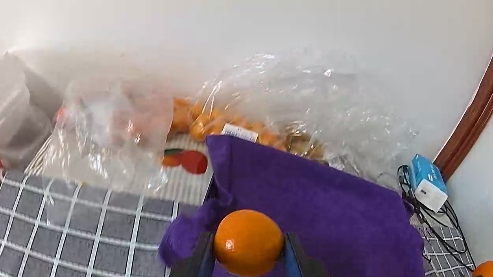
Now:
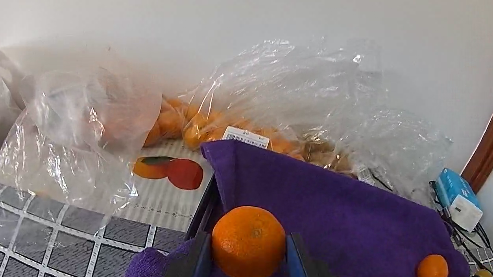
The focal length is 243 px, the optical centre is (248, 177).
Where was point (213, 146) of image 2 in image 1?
[213, 141]
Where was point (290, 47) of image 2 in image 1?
[275, 61]
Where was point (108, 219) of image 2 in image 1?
[143, 198]
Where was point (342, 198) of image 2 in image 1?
[314, 179]
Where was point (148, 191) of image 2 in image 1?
[167, 176]
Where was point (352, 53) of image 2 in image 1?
[325, 68]
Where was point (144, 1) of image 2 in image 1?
[152, 15]
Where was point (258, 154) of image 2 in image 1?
[248, 147]
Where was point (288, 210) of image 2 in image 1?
[271, 188]
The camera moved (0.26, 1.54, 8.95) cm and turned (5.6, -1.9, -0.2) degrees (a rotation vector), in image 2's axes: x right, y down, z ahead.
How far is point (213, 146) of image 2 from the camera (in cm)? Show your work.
Match in image 1: (213, 141)
Lens distortion: small
Without the rotation = (213, 141) rotated by (-5.6, 1.9, 0.2) degrees = (222, 165)
Shift in y = 165 - 146 = 19 px
Pixels from centre = 165 - 177 = -12 px
Depth = (focal length * move down - pixels from centre * move ahead) / shift = (243 * 1.54 - (-12) * 8.95) / 19 = (374.22 - (-107.4)) / 19 = 481.62 / 19 = 25.3 cm
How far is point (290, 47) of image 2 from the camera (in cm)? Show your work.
Match in image 1: (275, 61)
Lens distortion: too large to triangulate
Depth by eye: about 26.3 cm
